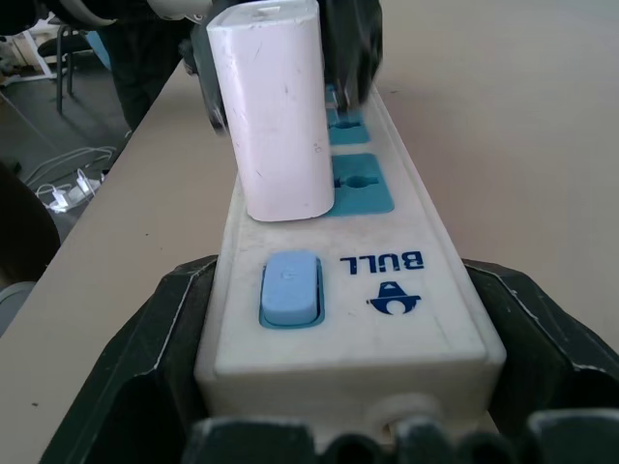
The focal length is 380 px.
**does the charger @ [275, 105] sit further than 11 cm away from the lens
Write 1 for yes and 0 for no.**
0

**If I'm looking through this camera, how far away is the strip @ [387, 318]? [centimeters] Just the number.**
7.0

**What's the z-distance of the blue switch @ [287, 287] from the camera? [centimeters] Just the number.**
7.2

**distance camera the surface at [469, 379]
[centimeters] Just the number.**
6.5

